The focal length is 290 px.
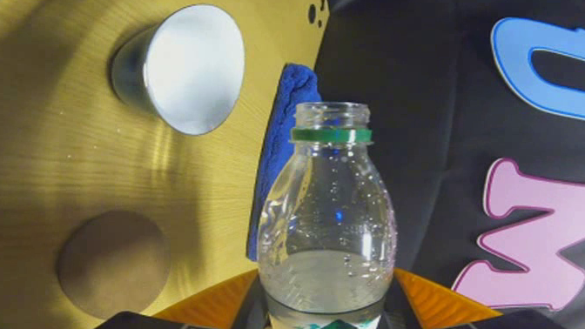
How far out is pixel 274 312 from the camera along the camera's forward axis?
0.363ft

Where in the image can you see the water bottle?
(326, 241)

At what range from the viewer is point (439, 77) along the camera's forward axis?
0.409 m

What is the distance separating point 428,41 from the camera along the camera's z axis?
0.417m

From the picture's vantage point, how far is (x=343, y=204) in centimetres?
9.7

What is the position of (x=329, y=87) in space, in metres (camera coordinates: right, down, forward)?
(0.067, -0.165, 0.500)

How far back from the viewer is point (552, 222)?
12.10 inches

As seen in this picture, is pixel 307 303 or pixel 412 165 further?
pixel 412 165

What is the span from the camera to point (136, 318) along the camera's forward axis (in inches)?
2.90

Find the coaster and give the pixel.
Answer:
(113, 265)

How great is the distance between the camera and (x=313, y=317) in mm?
98

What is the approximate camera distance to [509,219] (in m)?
0.344

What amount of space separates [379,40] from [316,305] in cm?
51.2

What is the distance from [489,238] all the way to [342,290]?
1.332 feet

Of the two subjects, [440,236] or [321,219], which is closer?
[321,219]

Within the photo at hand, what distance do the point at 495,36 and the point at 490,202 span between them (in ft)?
1.132

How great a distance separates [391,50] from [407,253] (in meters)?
0.412

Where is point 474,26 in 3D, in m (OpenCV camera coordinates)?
(0.328, -0.299, 0.372)
